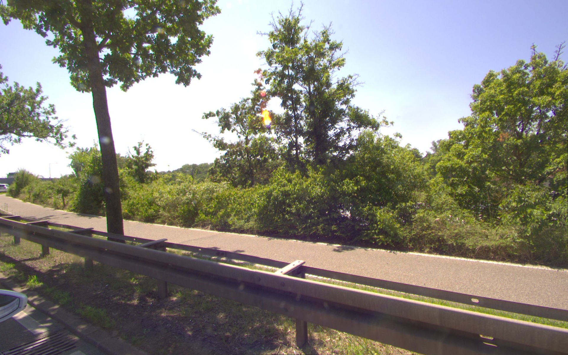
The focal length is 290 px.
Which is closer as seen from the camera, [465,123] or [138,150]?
[465,123]

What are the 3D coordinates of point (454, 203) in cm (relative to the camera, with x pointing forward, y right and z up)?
(599, 351, -41)

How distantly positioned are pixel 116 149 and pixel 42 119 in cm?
994

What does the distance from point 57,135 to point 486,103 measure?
17.8 meters

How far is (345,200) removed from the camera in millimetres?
6166

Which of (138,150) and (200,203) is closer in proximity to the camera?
(200,203)

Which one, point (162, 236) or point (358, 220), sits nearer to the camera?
point (358, 220)

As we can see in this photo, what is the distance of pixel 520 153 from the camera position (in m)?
7.74

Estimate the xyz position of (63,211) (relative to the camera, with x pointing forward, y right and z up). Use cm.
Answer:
(1406, -1070, -136)

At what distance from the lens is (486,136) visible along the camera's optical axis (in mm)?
6750

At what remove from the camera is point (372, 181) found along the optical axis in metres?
7.06

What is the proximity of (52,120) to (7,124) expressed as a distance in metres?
3.48

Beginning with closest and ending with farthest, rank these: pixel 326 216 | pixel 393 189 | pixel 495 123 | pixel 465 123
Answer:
pixel 393 189 → pixel 326 216 → pixel 495 123 → pixel 465 123

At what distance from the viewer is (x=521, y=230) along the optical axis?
4824 millimetres

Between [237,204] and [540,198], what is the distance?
21.7 feet

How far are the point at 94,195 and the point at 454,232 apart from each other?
13871mm

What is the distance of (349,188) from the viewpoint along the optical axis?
6.25 meters

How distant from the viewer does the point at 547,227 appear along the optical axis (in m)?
4.58

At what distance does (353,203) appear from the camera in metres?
6.23

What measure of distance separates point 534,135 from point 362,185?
15.4 ft

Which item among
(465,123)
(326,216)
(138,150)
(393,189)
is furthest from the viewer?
(138,150)

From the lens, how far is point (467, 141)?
690cm

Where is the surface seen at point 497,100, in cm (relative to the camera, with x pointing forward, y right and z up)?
(676, 495, 184)
